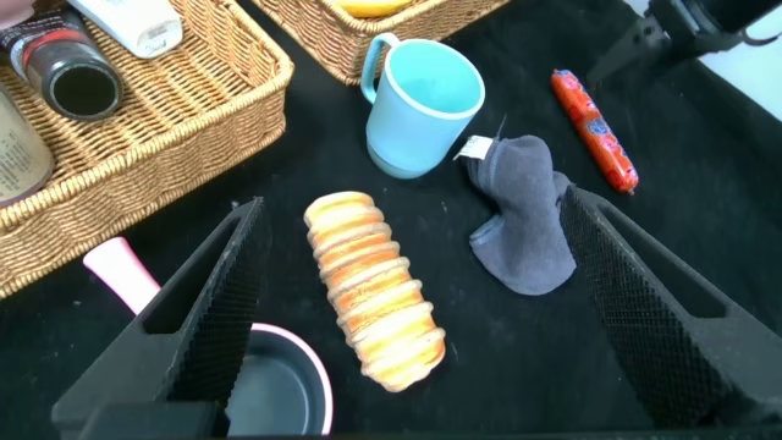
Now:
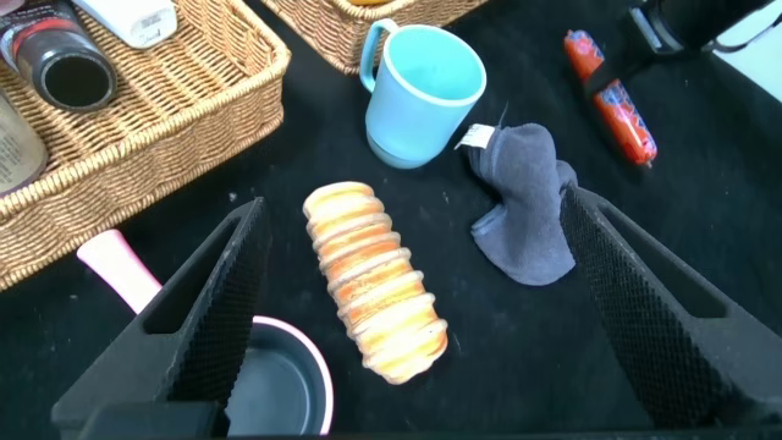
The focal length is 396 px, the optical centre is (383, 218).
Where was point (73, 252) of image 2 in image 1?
[79, 259]
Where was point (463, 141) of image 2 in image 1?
[462, 152]
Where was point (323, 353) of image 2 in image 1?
[322, 361]
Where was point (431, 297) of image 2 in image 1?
[430, 306]
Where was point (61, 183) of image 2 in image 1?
[69, 192]
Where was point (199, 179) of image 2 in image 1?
[202, 187]
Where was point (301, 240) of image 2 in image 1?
[301, 249]
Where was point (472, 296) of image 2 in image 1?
[469, 305]
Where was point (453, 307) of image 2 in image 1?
[451, 316]
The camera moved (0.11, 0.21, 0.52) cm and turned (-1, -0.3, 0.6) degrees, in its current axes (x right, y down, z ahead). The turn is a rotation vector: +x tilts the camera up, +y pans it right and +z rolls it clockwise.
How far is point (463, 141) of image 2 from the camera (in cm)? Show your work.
Match in image 1: (462, 152)
Lens distortion: small
Without the rotation = (462, 152) rotated by (1, 0.3, -0.6) degrees = (464, 144)
Shift in y = 144 - 141 = 3 px, too small to triangulate
Depth by eye ≈ 35.2 cm
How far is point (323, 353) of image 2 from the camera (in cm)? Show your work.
Match in image 1: (322, 361)
Lens distortion: small
Without the rotation = (322, 361) rotated by (1, 0.3, -0.6) degrees = (326, 354)
Shift in x = 326 - 323 = 3 px, too small to triangulate
Depth by eye ≈ 26.6 cm
